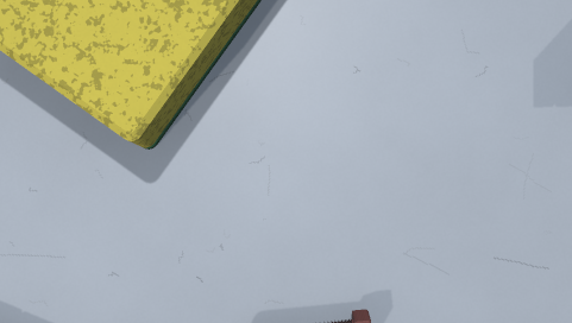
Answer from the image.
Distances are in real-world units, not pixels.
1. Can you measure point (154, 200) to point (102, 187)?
17 mm
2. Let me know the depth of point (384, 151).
243 mm
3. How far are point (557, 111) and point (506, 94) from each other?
17 mm
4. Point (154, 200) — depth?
240 mm
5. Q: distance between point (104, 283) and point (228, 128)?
62 mm
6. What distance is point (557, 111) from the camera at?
245 mm
